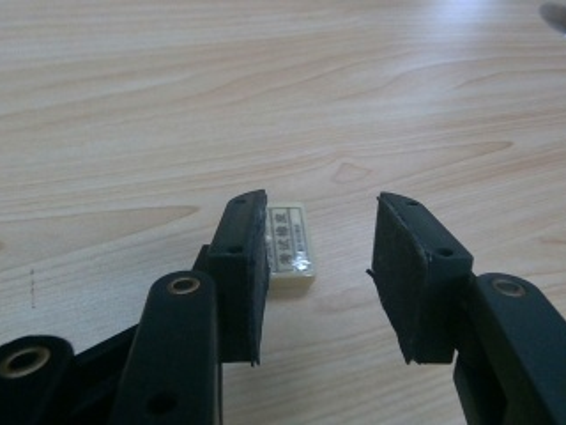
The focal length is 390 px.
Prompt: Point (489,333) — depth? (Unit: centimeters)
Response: 6.3

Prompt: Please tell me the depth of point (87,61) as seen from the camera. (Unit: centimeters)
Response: 20.0

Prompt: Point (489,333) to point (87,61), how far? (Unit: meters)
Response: 0.217

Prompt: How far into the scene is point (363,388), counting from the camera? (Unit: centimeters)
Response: 13.4

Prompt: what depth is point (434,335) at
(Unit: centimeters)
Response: 7.7

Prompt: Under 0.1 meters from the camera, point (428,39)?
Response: no

